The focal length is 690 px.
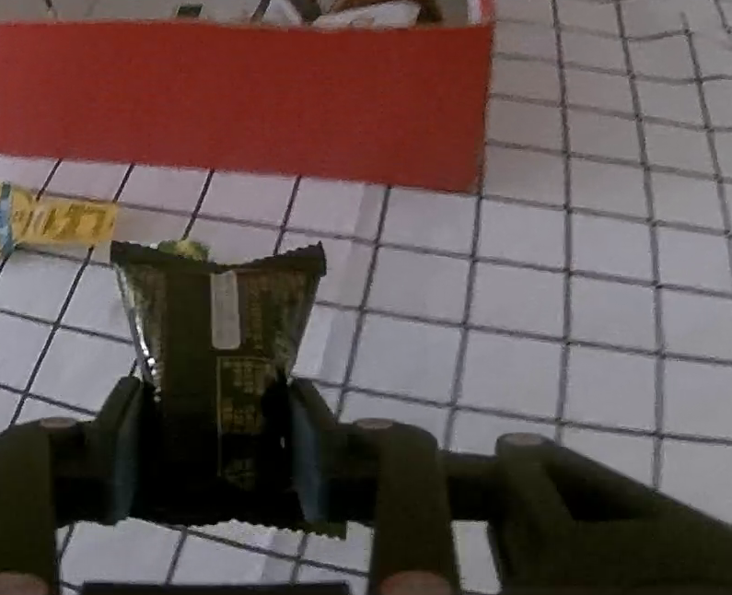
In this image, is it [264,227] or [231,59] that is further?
[264,227]

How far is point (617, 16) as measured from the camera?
42.7cm

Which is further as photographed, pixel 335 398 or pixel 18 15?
pixel 18 15

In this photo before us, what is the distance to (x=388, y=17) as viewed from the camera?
13.76 inches

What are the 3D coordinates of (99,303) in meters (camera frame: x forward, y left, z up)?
(0.315, 0.128, -0.004)

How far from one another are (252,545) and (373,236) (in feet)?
0.515

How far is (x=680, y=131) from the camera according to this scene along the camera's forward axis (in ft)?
1.219

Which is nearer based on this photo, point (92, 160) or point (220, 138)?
point (220, 138)

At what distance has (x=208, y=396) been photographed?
0.130 metres

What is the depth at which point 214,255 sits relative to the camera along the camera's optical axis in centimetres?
32.9

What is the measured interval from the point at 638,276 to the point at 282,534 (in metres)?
0.205

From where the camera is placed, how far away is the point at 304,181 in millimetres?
354

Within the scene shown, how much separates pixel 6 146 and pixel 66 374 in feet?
0.516

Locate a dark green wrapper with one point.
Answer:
(218, 333)

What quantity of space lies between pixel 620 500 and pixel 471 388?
0.214 meters

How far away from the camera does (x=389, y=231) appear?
1.108 ft

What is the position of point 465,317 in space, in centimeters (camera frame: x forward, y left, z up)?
(31.3, -4.6, -0.9)

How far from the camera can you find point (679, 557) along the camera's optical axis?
0.065 m
